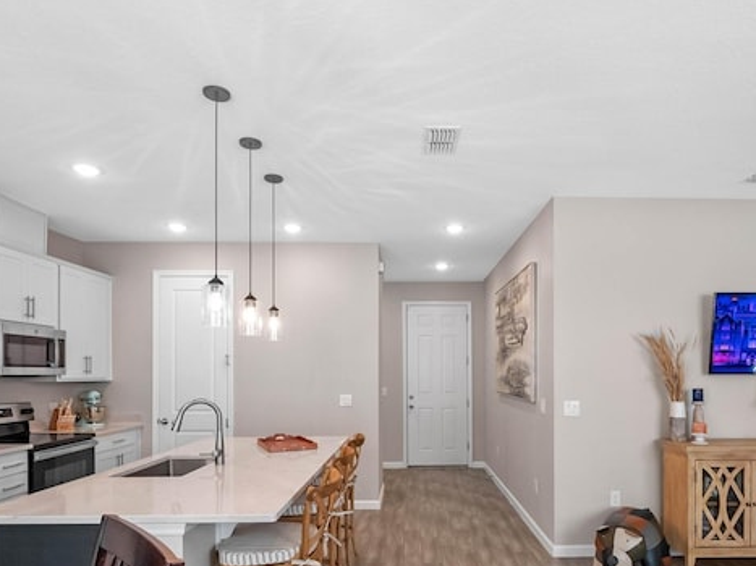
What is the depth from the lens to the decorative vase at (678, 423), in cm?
366.6
